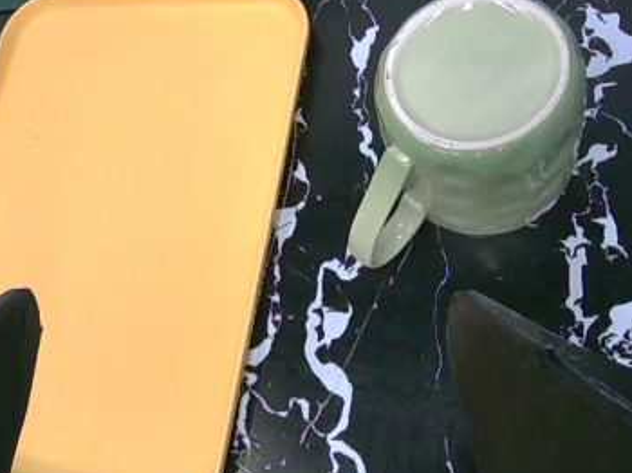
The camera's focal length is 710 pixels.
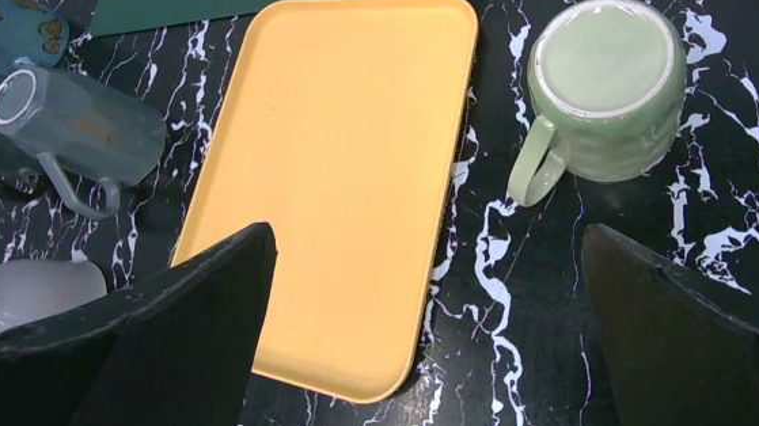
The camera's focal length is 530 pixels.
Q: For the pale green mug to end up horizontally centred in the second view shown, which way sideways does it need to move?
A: left
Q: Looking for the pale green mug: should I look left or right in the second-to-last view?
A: right
